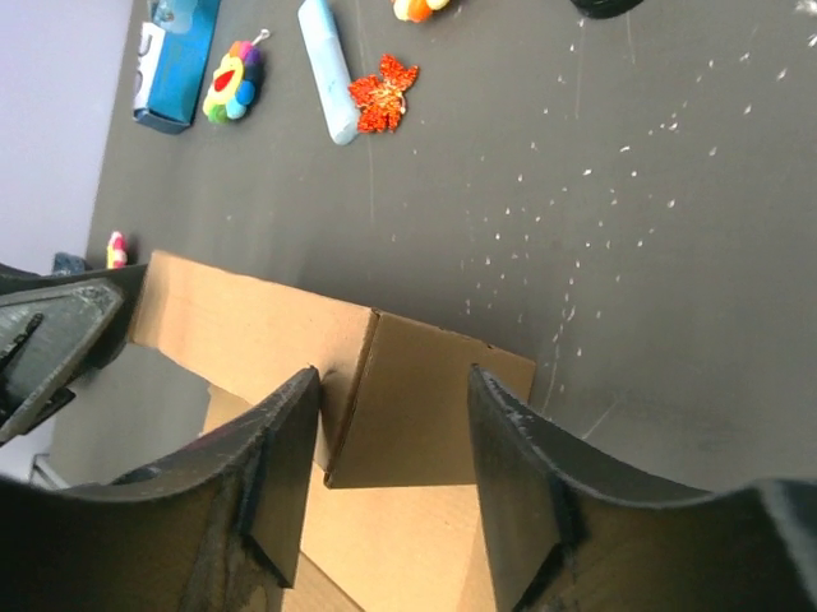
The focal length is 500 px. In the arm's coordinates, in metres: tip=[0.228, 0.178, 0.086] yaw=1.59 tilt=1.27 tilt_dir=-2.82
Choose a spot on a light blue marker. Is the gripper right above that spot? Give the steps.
Light blue marker: at (315, 19)
Where the gripper would land: (395, 378)
Gap right in the image ≈ -0.121 m
Gap up in the image ≈ 0.252 m
Image right, in the arm's axes = (cos(yaw), sin(yaw)) = (cos(1.59), sin(1.59)) = (-0.019, 1.000)
Image up, in the arm's axes = (-sin(yaw), cos(yaw)) = (-1.000, -0.019)
Move = gap right · image right + gap up · image up = -0.121 · (-0.019, 1.000) + 0.252 · (-1.000, -0.019) = (-0.250, -0.126) m
Goal = tip + move = (0.228, 0.178) + (-0.250, -0.126) = (-0.022, 0.052) m
Length of the move = √((-0.250)² + (-0.126)²) = 0.280 m
Lined up (within 0.02 m)? 0.280 ≥ 0.02, so no
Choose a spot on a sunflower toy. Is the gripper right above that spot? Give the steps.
Sunflower toy: at (236, 77)
Where the gripper would land: (395, 378)
Gap right in the image ≈ -0.225 m
Gap up in the image ≈ 0.267 m
Image right, in the arm's axes = (cos(yaw), sin(yaw)) = (cos(1.59), sin(1.59)) = (-0.019, 1.000)
Image up, in the arm's axes = (-sin(yaw), cos(yaw)) = (-1.000, -0.019)
Move = gap right · image right + gap up · image up = -0.225 · (-0.019, 1.000) + 0.267 · (-1.000, -0.019) = (-0.263, -0.230) m
Goal = tip + move = (0.228, 0.178) + (-0.263, -0.230) = (-0.035, -0.052) m
Length of the move = √((-0.263)² + (-0.230)²) = 0.349 m
Lined up (within 0.02 m)? 0.349 ≥ 0.02, so no
